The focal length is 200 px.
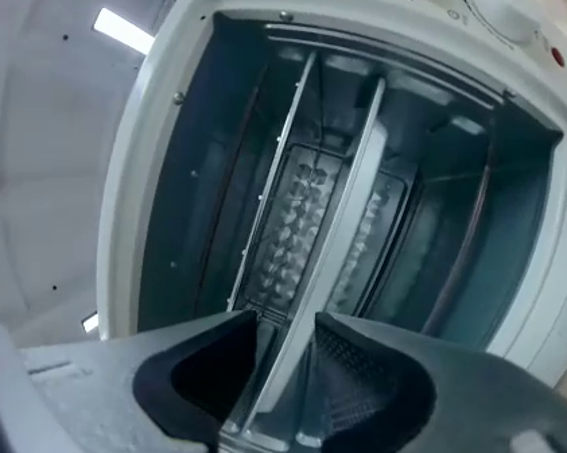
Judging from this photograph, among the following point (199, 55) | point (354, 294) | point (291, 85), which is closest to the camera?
point (199, 55)

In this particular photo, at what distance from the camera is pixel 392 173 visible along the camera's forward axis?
282mm

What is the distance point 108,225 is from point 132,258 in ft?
0.076

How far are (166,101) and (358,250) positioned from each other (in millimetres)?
307

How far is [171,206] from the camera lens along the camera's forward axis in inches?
4.64

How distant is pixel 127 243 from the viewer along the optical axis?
10.0 cm

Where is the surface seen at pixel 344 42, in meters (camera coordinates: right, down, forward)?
(0.032, -0.095, 0.080)

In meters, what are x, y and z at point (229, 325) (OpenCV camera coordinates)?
(-0.022, 0.041, 0.079)

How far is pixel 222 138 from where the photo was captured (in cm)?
13.3

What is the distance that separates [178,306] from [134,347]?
0.404 feet

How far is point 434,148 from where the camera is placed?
157mm

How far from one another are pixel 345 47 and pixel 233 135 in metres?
0.095

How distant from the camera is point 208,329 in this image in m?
0.071

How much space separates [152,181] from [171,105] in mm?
42

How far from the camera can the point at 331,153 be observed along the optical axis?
0.983 feet

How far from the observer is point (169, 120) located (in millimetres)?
92

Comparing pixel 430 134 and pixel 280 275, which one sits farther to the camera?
pixel 280 275

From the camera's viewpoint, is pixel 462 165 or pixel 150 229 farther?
pixel 462 165

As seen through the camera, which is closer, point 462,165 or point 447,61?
point 447,61

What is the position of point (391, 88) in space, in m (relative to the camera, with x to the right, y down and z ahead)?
(0.068, -0.086, 0.103)

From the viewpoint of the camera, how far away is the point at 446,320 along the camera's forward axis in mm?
126

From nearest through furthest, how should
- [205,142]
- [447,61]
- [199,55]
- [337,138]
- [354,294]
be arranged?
[447,61] < [199,55] < [205,142] < [337,138] < [354,294]

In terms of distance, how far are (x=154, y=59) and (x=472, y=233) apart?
23.5 centimetres
